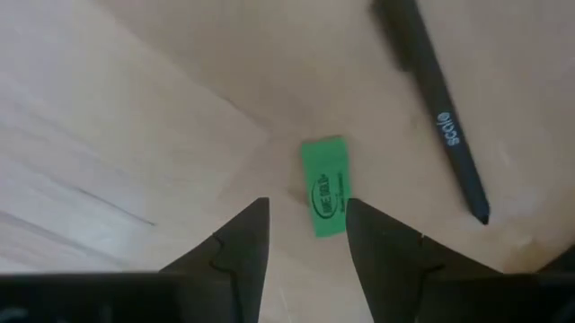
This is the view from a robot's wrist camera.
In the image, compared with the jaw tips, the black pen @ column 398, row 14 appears higher.
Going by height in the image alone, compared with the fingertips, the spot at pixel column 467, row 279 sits lower.
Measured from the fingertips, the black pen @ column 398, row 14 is 3.0 in away.
